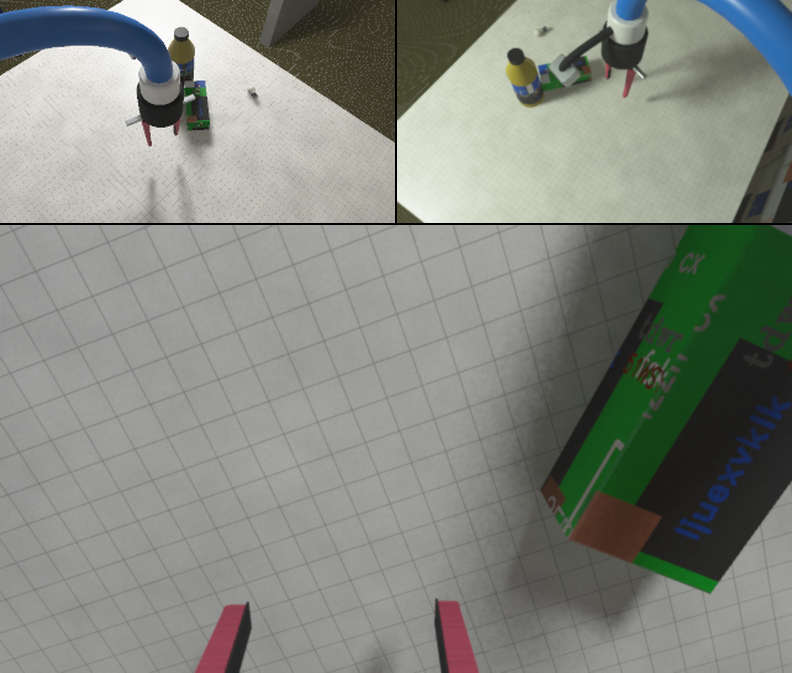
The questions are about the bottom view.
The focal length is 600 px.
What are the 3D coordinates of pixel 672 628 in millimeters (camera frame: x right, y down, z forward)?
(103, 67, 226)

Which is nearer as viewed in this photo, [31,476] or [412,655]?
[31,476]

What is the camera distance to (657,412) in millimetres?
159

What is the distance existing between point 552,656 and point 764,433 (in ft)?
0.377

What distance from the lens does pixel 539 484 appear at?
204 mm

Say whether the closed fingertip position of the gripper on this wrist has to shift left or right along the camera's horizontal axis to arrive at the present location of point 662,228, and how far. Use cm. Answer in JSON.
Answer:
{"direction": "right", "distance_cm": 9.2}

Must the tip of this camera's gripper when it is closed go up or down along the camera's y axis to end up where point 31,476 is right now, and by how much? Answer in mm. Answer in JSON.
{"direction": "up", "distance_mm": 37}

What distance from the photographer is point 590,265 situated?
178 millimetres

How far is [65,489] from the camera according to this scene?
20.1 cm

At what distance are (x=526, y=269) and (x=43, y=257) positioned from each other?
0.461 feet

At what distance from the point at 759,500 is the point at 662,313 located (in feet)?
0.193

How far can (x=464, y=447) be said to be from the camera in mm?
198

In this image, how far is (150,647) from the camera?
0.225 meters

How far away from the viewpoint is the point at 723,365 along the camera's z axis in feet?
0.506

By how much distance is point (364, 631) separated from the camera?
0.736 ft

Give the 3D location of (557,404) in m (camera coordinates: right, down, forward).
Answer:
(0.052, -0.014, 0.194)

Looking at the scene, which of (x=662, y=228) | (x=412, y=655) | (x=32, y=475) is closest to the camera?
(x=662, y=228)

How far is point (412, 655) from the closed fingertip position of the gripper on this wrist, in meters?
0.071

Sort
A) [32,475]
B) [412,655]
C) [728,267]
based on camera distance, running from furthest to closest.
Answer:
[412,655], [32,475], [728,267]

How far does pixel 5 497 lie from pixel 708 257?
0.742 feet

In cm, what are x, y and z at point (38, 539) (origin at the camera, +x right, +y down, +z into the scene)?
(-12.3, 3.1, 20.8)

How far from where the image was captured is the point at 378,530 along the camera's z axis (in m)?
0.209

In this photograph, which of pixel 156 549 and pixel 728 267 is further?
pixel 156 549

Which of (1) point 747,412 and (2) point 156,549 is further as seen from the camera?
(2) point 156,549

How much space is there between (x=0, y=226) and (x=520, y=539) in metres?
0.187

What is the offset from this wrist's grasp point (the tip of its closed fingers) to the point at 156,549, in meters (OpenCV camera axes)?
(-0.069, -0.011, 0.041)

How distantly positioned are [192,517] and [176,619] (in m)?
0.043
